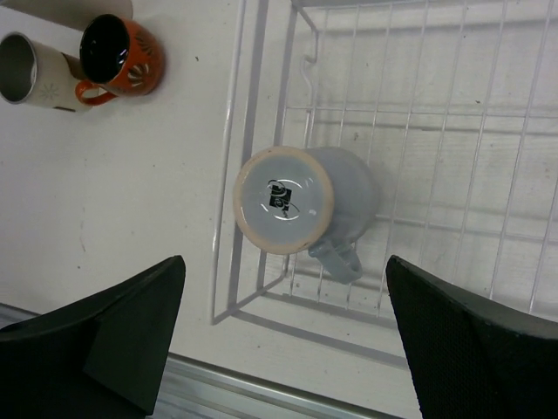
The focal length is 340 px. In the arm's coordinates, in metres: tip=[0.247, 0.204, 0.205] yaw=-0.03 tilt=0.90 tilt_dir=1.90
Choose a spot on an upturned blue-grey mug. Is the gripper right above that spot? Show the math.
Upturned blue-grey mug: pixel (344, 205)
Where the gripper would land: (331, 237)
Error right in the image: about 0.007 m
Error up in the image: about 0.020 m
Image right, in the arm's axes = (cos(yaw), sin(yaw)) = (cos(-0.03), sin(-0.03)) = (1.000, -0.030)
Image up, in the arm's axes = (-sin(yaw), cos(yaw)) = (0.030, 1.000)
Move = error right * image right + error up * image up = 0.007 * (1.000, -0.030) + 0.020 * (0.030, 1.000) = (0.008, 0.020) m
Target = tip + move = (0.247, 0.204) + (0.008, 0.020) = (0.255, 0.224) m
Distance to move = sqrt(0.008^2 + 0.020^2) = 0.022 m
Lined up (within 0.02 m)? 0.022 >= 0.02, so no
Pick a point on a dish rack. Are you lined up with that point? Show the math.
Dish rack: pixel (436, 113)
Where the gripper would land: (331, 237)
Error right in the image: about 0.059 m
Error up in the image: about 0.098 m
Image right, in the arm's axes = (cos(yaw), sin(yaw)) = (cos(-0.03), sin(-0.03)) = (1.000, -0.030)
Image up, in the arm's axes = (-sin(yaw), cos(yaw)) = (0.030, 1.000)
Move = error right * image right + error up * image up = 0.059 * (1.000, -0.030) + 0.098 * (0.030, 1.000) = (0.062, 0.096) m
Target = tip + move = (0.247, 0.204) + (0.062, 0.096) = (0.309, 0.300) m
Distance to move = sqrt(0.062^2 + 0.096^2) = 0.114 m
Lined up (within 0.02 m)? 0.114 >= 0.02, so no
